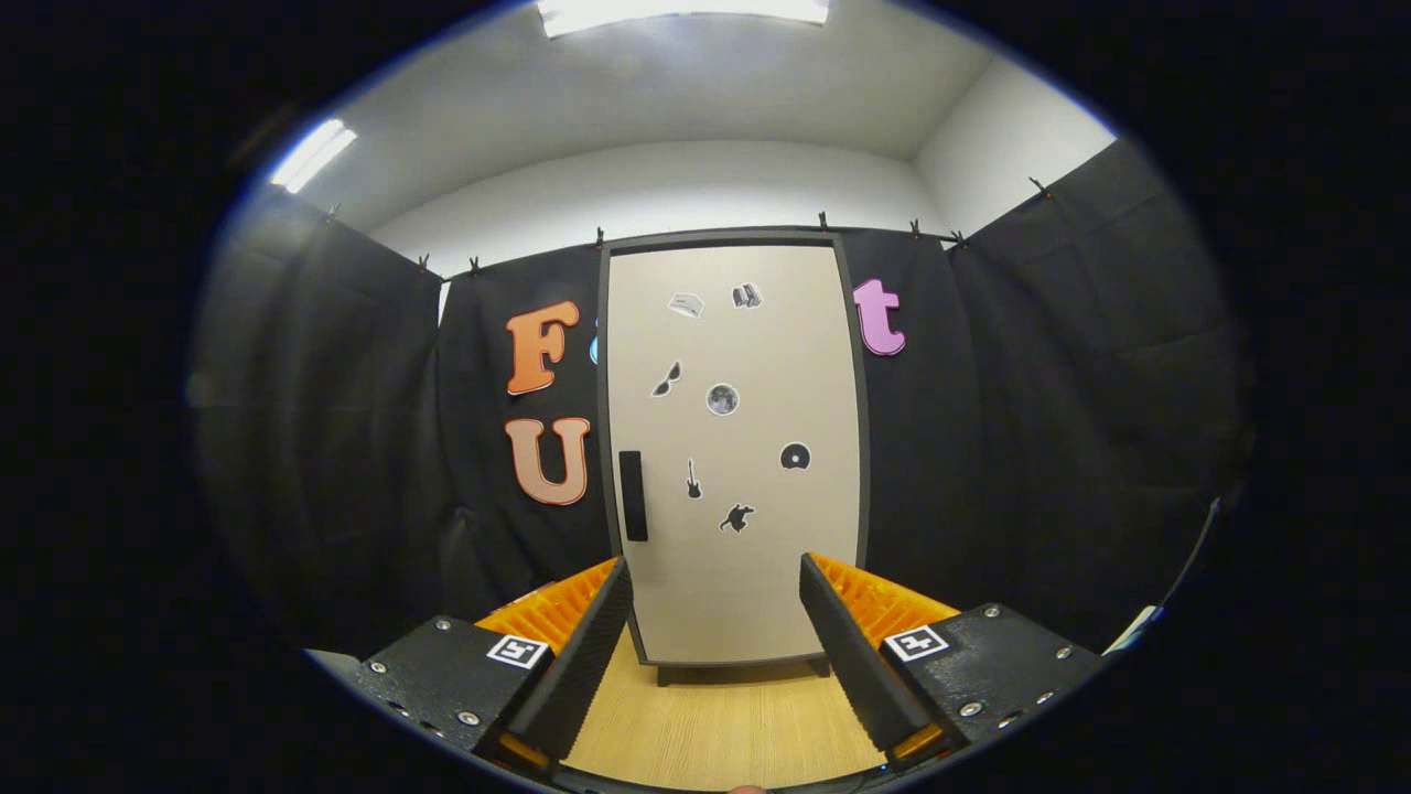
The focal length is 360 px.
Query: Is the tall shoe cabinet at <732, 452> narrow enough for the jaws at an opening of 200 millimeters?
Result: No.
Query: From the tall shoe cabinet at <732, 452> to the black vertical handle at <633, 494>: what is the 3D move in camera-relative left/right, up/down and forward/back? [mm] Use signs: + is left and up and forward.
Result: [+137, -66, -16]
